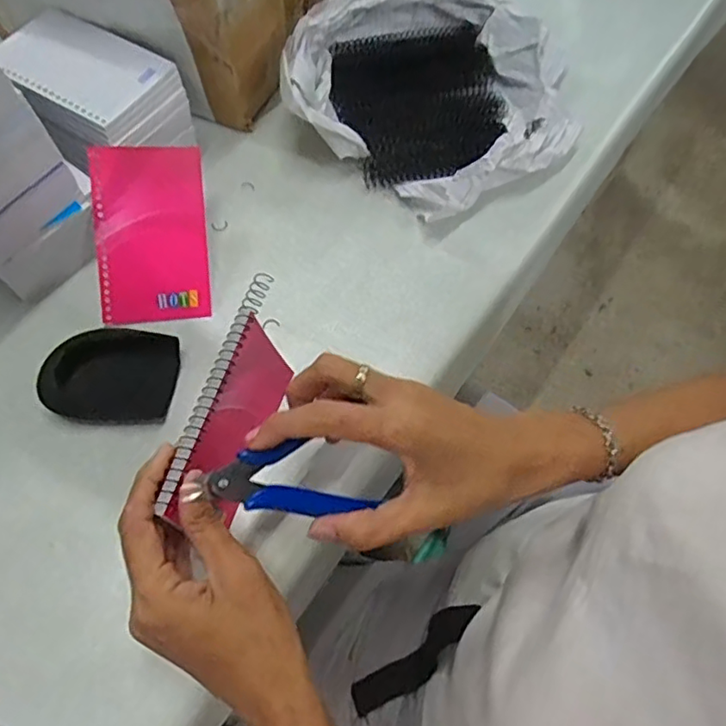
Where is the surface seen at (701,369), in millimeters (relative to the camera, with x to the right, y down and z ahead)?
(815, 15, 1426)

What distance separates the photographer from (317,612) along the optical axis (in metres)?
0.551

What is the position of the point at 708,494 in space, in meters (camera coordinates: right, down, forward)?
(0.149, 0.057, 0.258)

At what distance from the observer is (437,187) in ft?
1.619

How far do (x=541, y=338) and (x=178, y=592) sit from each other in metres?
1.289

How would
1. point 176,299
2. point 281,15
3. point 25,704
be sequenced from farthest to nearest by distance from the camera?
point 281,15
point 176,299
point 25,704

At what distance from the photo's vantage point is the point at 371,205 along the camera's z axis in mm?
506

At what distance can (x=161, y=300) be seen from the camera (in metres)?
0.449

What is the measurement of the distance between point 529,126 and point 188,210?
0.294m

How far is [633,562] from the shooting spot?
0.266 meters

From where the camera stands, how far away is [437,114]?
559 millimetres

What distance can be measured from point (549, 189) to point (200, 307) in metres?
0.327

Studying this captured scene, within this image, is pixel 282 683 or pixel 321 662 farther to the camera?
pixel 321 662

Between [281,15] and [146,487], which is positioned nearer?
[146,487]

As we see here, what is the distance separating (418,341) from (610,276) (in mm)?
1305

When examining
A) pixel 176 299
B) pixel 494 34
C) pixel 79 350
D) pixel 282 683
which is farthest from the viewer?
pixel 494 34

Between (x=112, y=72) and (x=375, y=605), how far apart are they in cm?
51.0

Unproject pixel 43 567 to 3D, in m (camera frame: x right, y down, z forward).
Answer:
(-0.201, 0.129, 0.373)

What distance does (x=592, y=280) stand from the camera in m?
1.563

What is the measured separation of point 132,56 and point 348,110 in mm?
184

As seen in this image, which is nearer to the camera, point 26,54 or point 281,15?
point 26,54

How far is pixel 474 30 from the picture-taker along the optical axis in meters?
0.576

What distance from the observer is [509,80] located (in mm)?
573
